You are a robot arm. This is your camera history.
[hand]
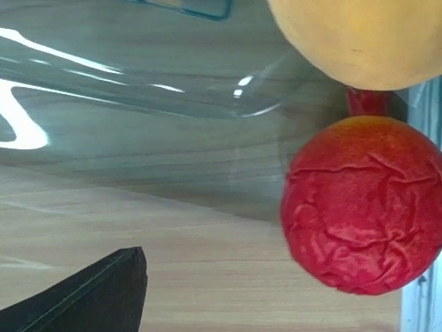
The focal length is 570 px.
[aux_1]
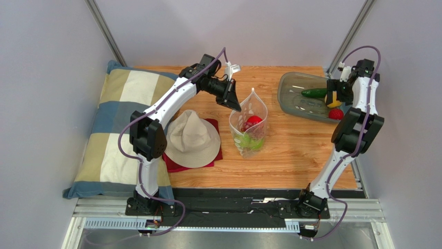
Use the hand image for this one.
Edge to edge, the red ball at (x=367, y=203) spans 0.06 meters.
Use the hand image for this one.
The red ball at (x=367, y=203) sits 0.19 meters from the camera.
